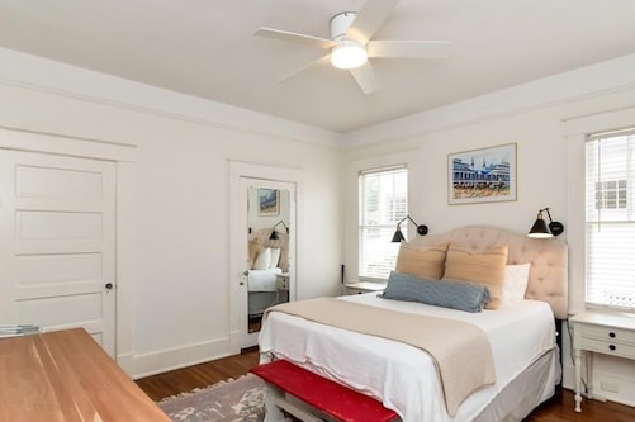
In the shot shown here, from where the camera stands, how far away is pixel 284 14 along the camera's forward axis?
2.44 meters

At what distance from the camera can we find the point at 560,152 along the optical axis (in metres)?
3.40

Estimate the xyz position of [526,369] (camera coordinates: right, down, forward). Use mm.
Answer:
(1478, 1119, 2702)

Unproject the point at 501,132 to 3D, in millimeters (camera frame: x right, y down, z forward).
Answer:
(1802, -767, 3794)

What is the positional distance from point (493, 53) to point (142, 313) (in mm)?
3727

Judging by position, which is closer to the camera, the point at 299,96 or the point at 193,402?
the point at 193,402

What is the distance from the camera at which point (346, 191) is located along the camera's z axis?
539cm

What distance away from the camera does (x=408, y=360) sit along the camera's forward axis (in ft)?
6.49

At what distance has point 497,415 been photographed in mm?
2338

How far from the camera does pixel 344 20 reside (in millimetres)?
2365

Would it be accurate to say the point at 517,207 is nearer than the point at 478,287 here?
No

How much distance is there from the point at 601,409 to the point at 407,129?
3.19m

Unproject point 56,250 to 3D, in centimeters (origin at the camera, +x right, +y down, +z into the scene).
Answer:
(-214, 32, 323)

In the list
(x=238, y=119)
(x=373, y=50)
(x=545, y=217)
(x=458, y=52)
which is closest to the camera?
(x=373, y=50)

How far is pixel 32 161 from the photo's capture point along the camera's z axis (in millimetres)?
3137

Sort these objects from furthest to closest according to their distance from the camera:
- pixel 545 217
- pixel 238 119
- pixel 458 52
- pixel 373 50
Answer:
pixel 238 119
pixel 545 217
pixel 458 52
pixel 373 50

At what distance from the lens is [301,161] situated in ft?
16.2

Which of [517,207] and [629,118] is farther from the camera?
[517,207]

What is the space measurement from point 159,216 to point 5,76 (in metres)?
1.55

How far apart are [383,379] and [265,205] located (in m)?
2.87

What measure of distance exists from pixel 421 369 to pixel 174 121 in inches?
128

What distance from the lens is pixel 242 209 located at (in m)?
4.35

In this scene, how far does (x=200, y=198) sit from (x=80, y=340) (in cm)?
218
